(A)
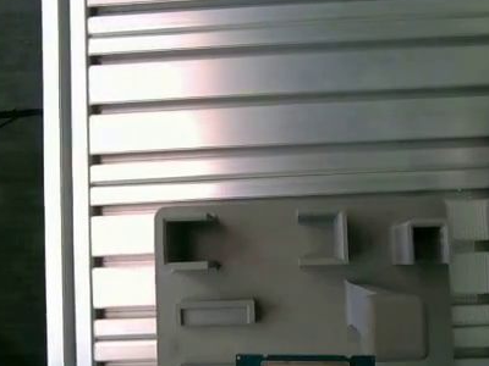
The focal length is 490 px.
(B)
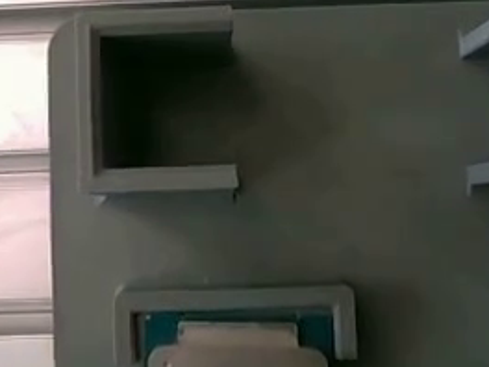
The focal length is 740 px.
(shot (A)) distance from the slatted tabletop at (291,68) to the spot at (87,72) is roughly 16.2 cm
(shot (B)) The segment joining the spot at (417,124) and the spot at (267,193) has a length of 4.3 cm.
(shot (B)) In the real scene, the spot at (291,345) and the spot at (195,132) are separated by 5.8 cm, point to point.
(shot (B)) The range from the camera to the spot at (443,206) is 19.3 cm.
